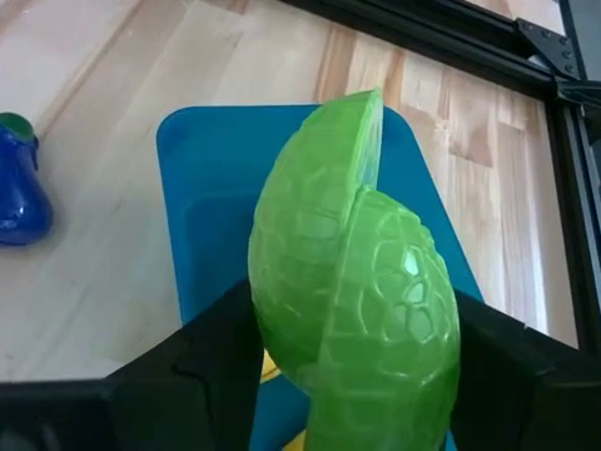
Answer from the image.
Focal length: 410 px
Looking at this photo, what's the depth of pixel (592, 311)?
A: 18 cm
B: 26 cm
B

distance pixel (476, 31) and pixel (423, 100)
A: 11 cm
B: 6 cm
A

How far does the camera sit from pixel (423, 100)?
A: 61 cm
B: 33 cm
B

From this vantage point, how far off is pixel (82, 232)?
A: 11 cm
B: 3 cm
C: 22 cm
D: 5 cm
C

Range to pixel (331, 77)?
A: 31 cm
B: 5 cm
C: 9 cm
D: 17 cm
A

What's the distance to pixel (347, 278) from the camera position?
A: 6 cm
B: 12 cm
A

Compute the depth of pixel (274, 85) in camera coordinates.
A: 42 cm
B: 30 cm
B

